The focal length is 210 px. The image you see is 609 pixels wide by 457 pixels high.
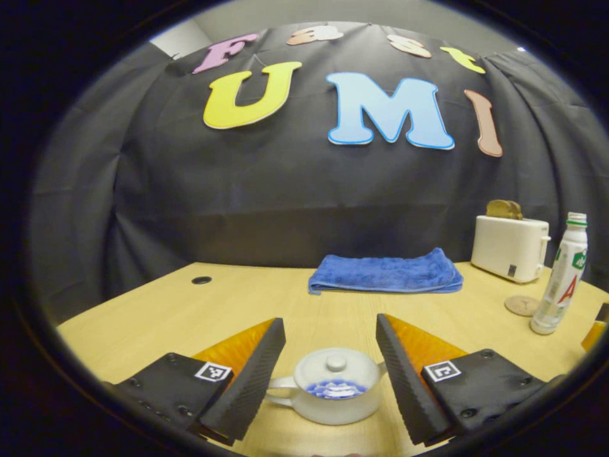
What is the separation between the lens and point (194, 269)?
0.598 metres

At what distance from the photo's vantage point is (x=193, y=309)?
33.7cm

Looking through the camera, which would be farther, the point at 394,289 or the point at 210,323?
the point at 394,289

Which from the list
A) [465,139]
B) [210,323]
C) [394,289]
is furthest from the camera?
[465,139]

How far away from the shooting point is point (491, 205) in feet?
1.259

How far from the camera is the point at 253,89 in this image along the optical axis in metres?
0.518

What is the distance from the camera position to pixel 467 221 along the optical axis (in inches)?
18.65

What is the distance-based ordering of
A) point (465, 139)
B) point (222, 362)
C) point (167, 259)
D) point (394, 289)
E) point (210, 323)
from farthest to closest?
point (167, 259), point (465, 139), point (394, 289), point (210, 323), point (222, 362)

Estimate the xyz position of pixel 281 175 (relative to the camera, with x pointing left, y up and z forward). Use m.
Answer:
(0.065, 0.166, 0.543)

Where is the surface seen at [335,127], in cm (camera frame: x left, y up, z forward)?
(-7.7, 32.0, 49.8)

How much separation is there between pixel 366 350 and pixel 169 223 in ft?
2.472

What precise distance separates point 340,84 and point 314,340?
74.0 cm

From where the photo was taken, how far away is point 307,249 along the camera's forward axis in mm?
578

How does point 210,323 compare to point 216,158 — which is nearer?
point 210,323

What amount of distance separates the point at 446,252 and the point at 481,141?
0.457 metres

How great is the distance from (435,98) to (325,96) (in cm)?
36.6

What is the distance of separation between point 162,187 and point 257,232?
17.47 inches

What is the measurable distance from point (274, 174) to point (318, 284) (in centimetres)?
34.9

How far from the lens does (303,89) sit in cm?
49.8

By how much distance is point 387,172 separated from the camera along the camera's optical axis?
49.4 centimetres

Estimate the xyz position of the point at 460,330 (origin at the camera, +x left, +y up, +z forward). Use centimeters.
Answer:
(-23.4, -17.8, 20.3)

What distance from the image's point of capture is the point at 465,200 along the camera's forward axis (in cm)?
46.4

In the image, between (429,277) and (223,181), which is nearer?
(429,277)
